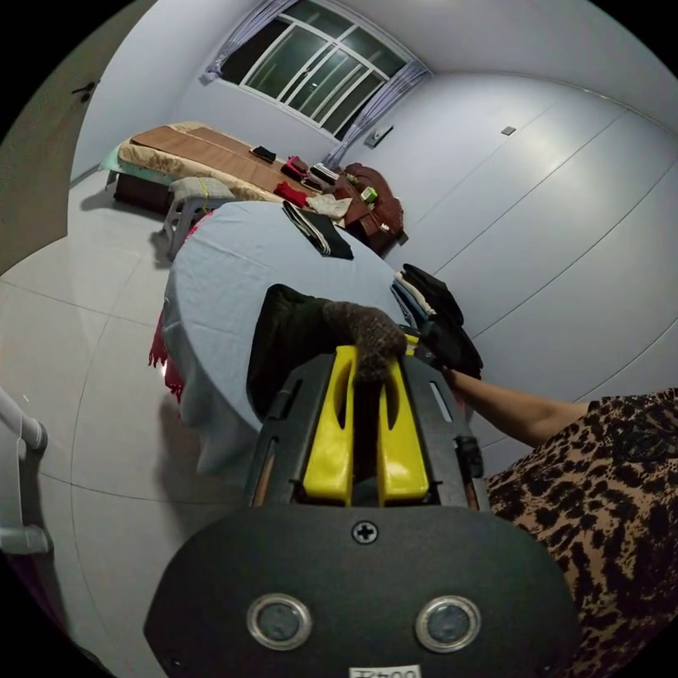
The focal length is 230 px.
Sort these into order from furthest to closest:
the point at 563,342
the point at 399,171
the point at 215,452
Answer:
1. the point at 399,171
2. the point at 563,342
3. the point at 215,452

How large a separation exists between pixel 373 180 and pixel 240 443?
2835mm

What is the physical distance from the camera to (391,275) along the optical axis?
133.3 centimetres

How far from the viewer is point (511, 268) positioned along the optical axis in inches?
40.56

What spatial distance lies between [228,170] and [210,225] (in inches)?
61.16

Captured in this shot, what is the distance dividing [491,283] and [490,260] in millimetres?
149

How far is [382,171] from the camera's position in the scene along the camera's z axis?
230.4cm

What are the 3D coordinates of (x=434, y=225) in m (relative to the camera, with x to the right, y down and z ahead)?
(0.696, -0.868, 1.547)

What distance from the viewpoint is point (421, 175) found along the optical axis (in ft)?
5.823

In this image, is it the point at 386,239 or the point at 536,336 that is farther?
the point at 386,239

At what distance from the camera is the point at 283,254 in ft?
2.502

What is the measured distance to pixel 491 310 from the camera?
110.2 cm

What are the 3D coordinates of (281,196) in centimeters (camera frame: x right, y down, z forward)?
(-52.8, -124.0, 181.7)

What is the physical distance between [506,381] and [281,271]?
1.118m

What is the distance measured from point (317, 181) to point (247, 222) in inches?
87.00

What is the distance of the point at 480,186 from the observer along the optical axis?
1263mm

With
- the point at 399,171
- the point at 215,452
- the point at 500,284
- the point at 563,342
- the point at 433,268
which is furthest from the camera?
the point at 399,171

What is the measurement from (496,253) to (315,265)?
106.1cm

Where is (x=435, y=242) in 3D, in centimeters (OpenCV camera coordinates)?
(67.8, -70.6, 151.3)

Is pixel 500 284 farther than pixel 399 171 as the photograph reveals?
No

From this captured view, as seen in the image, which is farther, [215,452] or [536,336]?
[536,336]

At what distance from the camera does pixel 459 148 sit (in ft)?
4.763

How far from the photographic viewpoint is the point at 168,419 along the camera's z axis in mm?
896
